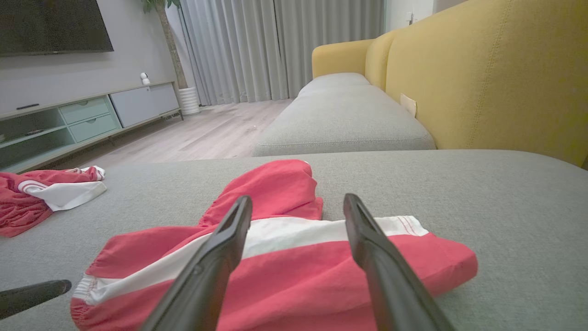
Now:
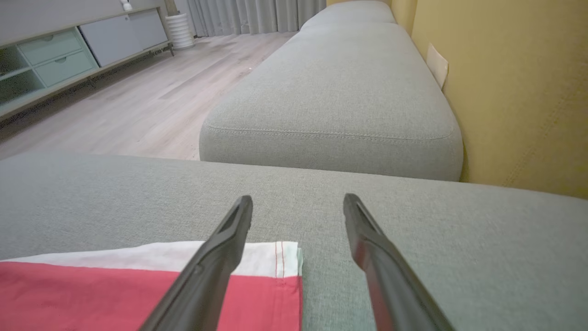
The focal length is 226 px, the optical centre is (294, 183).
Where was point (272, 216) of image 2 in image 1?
[339, 159]
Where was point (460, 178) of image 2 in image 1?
hidden
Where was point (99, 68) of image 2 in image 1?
[122, 128]
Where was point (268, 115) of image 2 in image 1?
[305, 134]
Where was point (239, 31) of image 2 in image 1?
[238, 100]
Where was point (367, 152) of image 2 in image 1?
[375, 150]
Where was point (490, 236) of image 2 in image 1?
[452, 156]
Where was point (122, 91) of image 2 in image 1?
[142, 147]
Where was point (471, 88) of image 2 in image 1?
[433, 111]
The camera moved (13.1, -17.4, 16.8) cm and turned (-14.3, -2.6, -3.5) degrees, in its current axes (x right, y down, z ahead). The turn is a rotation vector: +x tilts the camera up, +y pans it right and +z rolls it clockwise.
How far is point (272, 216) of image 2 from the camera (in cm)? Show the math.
Match in image 1: (339, 159)
Lens distortion: small
Corrected for the turn = (339, 159) rotated by (14.3, 2.6, 3.5) degrees = (356, 102)
Parallax in y = 102 - 216 = -114 px
Pixels from centre = 102 - 183 = -81 px
Depth = (focal length × move down - pixels from centre × move ahead) / parallax = (226 × (-17.4) - (-81) × 16.8) / (-114) = (-3932.4 - (-1360.8)) / (-114) = -2571.6 / (-114) = 22.6 cm
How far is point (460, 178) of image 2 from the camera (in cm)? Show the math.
Match in image 1: hidden, so can't triangulate
Depth by eye ≈ 44.2 cm
